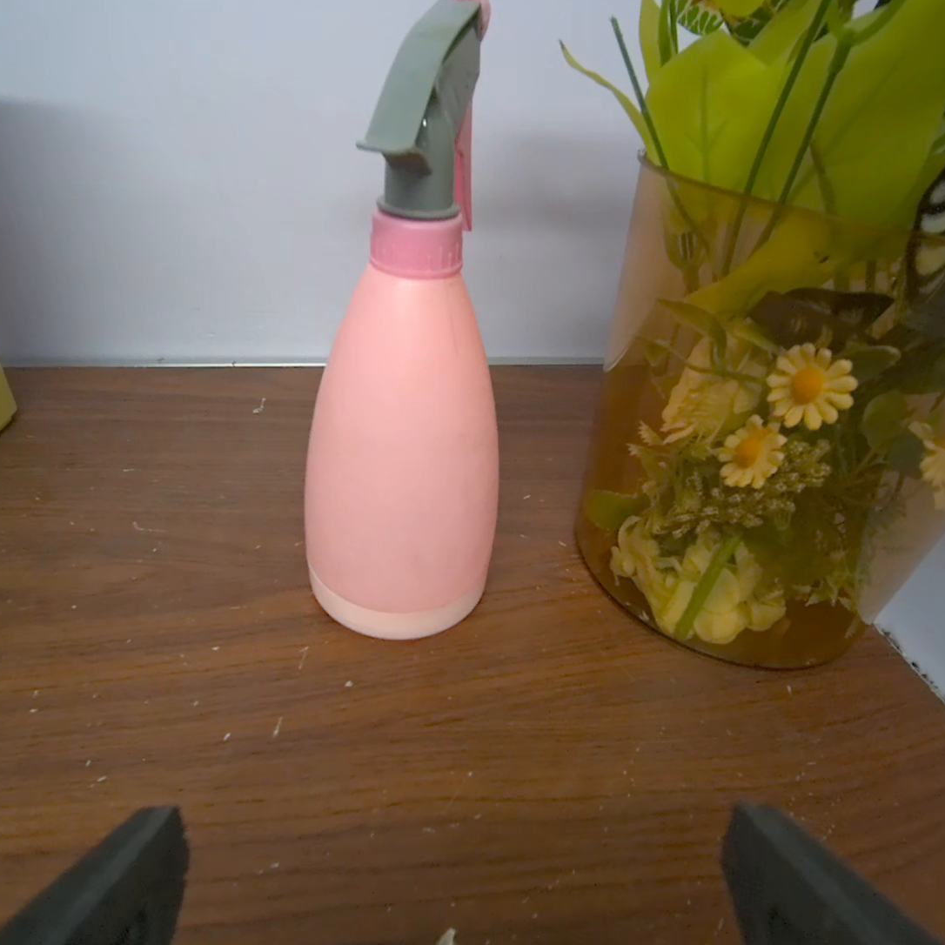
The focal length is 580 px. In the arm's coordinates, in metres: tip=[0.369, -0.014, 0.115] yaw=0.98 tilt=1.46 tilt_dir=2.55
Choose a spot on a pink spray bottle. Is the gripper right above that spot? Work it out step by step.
Pink spray bottle: at (404, 438)
Where the gripper would land: below the image
Error right in the image ~ -0.012 m
Error up in the image ~ 0.131 m
Image right, in the arm's axes = (cos(yaw), sin(yaw)) = (cos(0.98), sin(0.98)) = (0.557, 0.830)
Image up, in the arm's axes = (-sin(yaw), cos(yaw)) = (-0.830, 0.557)
Move = error right * image right + error up * image up = -0.012 * (0.557, 0.830) + 0.131 * (-0.830, 0.557) = (-0.115, 0.063) m
Goal = tip + move = (0.369, -0.014) + (-0.115, 0.063) = (0.254, 0.049) m
Length of the move = sqrt((-0.115)**2 + 0.063**2) = 0.131 m
Lined up (within 0.02 m)? 0.131 >= 0.02, so no
